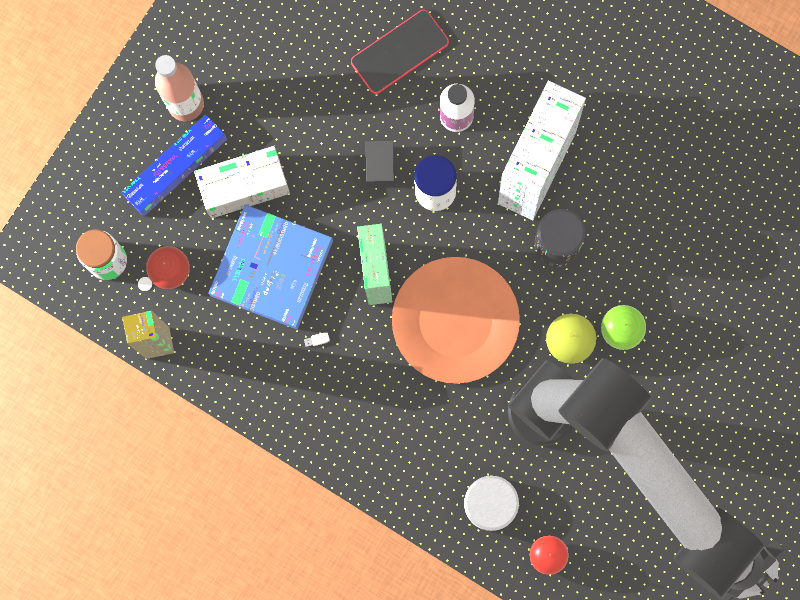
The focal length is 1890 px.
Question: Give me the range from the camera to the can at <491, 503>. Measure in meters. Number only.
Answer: 3.0

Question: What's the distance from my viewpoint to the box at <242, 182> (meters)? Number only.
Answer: 3.0

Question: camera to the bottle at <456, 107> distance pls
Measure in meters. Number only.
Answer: 3.0

